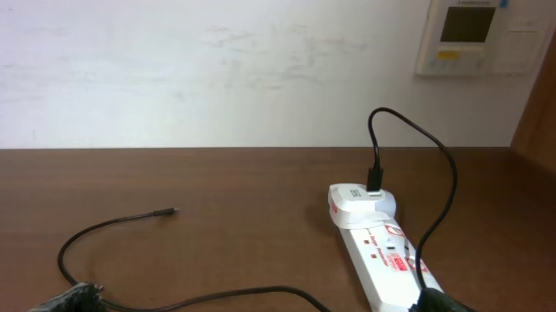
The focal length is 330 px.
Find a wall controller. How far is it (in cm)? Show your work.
Pixel: (468, 36)
Edge pixels: (422, 37), (544, 37)
Size in pixels = 544 - 422 = 122 px
Actual size ≈ 21.3 cm
Distance = focal length * actual size / size in pixels = 330 * 21.3 / 122 = 57.6 cm
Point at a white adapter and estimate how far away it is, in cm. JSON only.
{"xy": [363, 206], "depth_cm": 35.9}
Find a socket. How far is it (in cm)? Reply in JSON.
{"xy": [385, 264], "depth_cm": 31.7}
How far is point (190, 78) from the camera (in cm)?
55.9
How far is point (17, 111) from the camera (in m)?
0.57
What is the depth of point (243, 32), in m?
0.53
